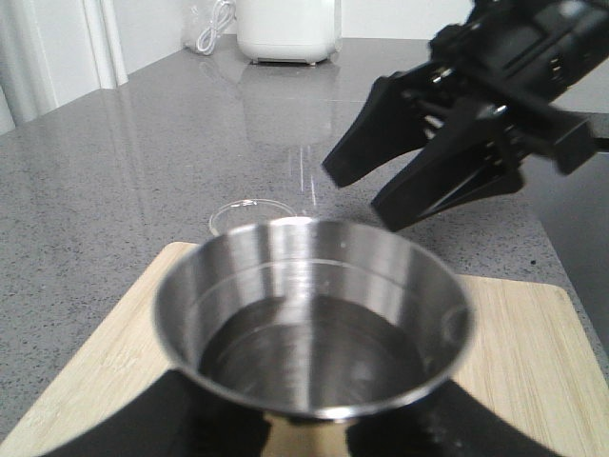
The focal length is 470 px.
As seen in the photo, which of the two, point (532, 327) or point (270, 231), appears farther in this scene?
point (532, 327)

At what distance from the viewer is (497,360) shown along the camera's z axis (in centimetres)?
25.5

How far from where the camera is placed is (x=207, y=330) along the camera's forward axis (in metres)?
0.110

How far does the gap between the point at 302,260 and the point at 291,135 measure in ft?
1.647

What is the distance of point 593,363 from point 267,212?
27.2 centimetres

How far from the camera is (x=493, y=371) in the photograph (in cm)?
24.8

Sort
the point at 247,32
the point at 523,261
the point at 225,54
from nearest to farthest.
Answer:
the point at 523,261, the point at 247,32, the point at 225,54

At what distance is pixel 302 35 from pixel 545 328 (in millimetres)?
771

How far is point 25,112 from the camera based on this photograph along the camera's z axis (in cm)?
65.5

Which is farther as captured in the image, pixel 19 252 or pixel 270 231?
pixel 19 252

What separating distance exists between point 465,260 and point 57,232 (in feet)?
1.109

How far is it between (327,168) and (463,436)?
0.780 ft

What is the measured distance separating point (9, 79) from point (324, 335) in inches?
26.33

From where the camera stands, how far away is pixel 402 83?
11.50 inches

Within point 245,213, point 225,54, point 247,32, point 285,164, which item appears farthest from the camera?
point 225,54

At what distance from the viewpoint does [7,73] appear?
2.035 ft

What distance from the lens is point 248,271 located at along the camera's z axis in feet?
0.392

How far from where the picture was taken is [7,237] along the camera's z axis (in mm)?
395

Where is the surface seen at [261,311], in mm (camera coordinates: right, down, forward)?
(-12, 27, 123)

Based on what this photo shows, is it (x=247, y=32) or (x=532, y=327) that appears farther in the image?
(x=247, y=32)

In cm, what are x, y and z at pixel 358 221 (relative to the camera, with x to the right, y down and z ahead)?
(4.8, 1.1, 42.0)

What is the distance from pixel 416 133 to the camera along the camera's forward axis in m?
0.306

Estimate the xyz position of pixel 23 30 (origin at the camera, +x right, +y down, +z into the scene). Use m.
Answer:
(-0.374, -0.237, 0.629)
